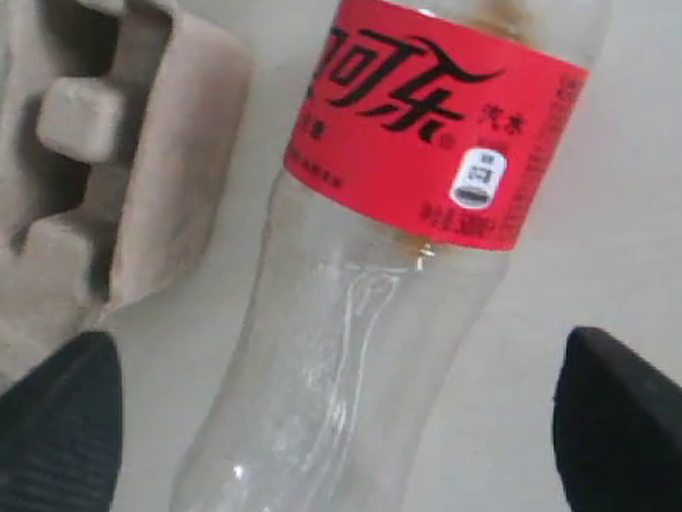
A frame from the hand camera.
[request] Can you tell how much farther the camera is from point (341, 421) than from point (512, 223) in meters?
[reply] 0.070
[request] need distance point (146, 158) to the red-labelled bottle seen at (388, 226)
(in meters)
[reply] 0.079
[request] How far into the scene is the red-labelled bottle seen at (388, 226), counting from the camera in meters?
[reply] 0.170
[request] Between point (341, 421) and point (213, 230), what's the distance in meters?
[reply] 0.075
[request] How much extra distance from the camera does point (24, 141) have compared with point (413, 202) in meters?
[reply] 0.075
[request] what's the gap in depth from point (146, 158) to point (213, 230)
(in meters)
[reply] 0.049
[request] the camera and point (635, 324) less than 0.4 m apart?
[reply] Yes
